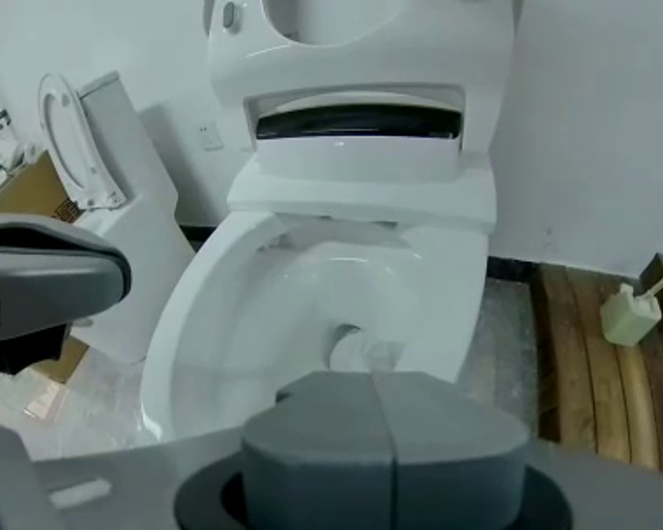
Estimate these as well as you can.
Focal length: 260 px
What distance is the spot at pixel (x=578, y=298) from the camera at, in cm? 48.5 centimeters
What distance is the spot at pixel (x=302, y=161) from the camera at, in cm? 37.5 centimeters
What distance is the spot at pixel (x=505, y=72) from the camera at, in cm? 20.9 centimeters
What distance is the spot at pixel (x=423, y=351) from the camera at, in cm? 22.8 centimeters
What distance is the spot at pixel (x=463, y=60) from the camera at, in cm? 22.2 centimeters
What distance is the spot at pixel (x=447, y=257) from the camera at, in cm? 29.7 centimeters
